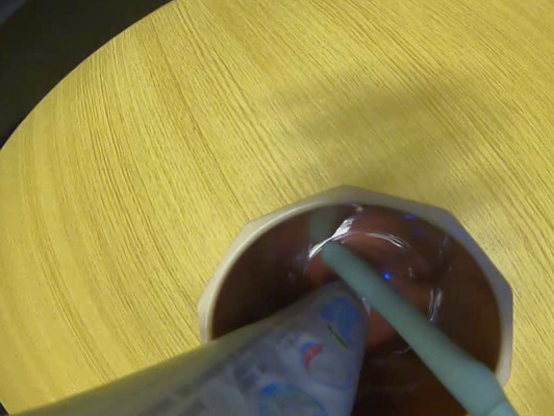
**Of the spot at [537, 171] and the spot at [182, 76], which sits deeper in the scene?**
the spot at [182, 76]

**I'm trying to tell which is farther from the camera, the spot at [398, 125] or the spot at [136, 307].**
the spot at [136, 307]

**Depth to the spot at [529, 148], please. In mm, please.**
about 187mm

